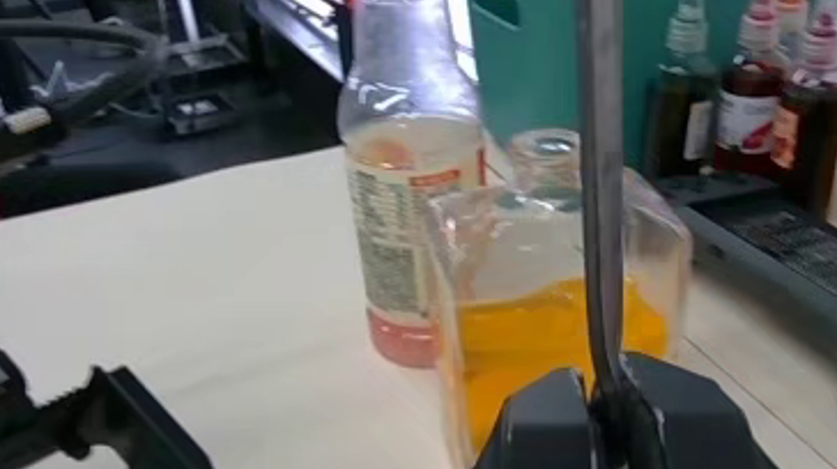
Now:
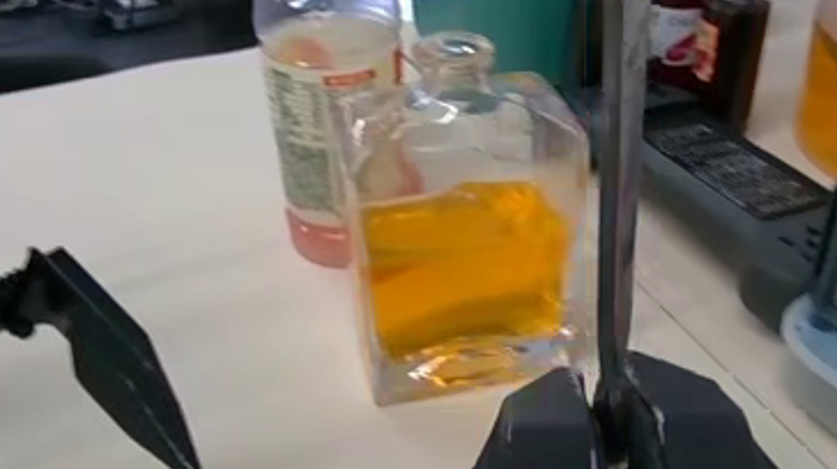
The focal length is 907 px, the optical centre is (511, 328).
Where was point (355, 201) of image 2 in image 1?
[450, 301]
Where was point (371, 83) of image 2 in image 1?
[456, 183]
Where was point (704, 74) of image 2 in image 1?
[784, 161]
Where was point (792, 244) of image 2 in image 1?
out of view
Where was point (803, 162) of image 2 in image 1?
out of view
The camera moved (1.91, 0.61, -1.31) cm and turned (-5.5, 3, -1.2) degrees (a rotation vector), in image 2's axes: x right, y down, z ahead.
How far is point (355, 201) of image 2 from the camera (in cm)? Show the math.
Match in image 1: (450, 301)
Lens distortion: small
Corrected for the turn = (450, 301) rotated by (5.5, -3, 1.2) degrees = (403, 211)
Disparity in x = 403 - 355 = 48 px
Pixels from centre = 403 - 511 = -108 px
Depth = (focal length * move right - pixels from centre * move ahead) / disparity = (907 * 1.91 - (-108) * (-1.31)) / 48 = (1732.37 - 141.48) / 48 = 1590.89 / 48 = 33.1 cm
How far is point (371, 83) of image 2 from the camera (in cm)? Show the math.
Match in image 1: (456, 183)
Lens distortion: small
Corrected for the turn = (456, 183) rotated by (5.5, -3, 1.2) degrees = (411, 89)
Disparity in x = 411 - 371 = 40 px
Pixels from centre = 411 - 511 = -100 px
Depth = (focal length * move right - pixels from centre * move ahead) / disparity = (907 * 1.91 - (-100) * (-1.31)) / 40 = (1732.37 - 131) / 40 = 1601.37 / 40 = 40.0 cm
